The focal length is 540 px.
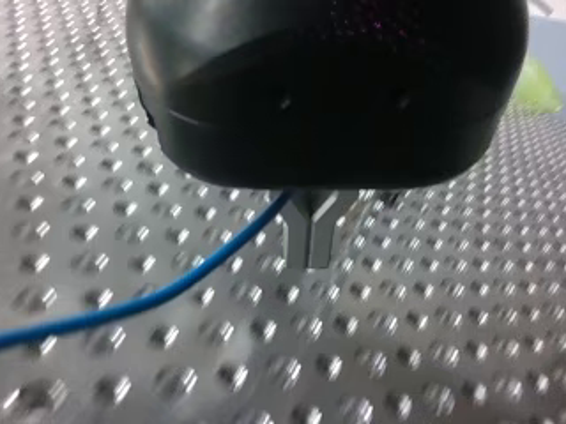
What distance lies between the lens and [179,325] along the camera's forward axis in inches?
5.37

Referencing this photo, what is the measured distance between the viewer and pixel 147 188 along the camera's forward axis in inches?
7.48

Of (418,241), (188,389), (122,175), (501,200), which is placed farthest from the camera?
(501,200)

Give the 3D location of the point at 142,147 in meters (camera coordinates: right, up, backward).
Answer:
(-0.057, 0.026, -0.215)

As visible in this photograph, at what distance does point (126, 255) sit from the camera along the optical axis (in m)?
0.154

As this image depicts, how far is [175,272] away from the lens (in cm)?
15.4

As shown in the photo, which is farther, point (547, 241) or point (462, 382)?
point (547, 241)

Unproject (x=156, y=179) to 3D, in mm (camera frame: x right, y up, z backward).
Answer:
(-47, 12, -197)

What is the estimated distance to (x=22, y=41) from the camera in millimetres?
273

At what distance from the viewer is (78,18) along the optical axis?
1.114 ft

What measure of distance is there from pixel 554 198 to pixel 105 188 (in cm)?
27.8

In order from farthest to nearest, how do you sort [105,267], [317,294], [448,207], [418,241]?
[448,207] → [418,241] → [317,294] → [105,267]

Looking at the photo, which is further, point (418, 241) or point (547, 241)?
point (547, 241)

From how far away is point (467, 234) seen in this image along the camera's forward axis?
0.248 meters

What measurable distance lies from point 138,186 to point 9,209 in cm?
4.5

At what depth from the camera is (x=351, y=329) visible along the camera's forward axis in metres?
0.159

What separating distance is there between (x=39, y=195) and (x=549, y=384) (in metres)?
0.168

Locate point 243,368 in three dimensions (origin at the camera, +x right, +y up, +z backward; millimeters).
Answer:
(-10, -39, -131)

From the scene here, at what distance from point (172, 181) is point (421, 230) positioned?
0.109 meters

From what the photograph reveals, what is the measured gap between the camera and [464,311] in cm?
18.8

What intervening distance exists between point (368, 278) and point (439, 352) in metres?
0.035

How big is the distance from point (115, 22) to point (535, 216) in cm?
28.8

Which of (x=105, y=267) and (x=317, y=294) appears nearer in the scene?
(x=105, y=267)
